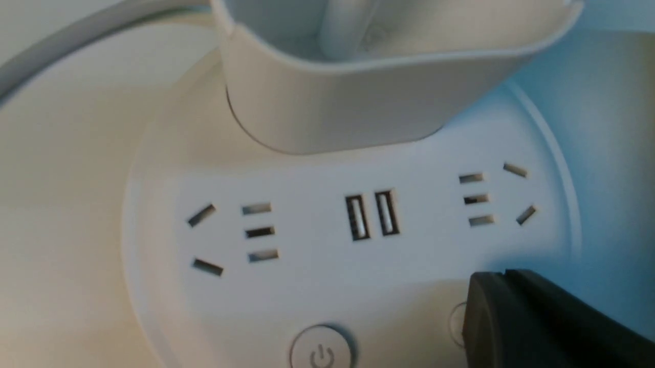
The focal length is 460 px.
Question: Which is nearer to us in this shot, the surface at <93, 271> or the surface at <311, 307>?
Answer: surface at <311, 307>

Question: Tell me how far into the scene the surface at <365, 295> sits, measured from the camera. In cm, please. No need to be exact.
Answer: 11

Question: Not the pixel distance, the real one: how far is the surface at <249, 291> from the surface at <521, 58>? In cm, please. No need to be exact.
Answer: 8

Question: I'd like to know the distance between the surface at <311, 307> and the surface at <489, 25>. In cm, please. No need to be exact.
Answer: 8

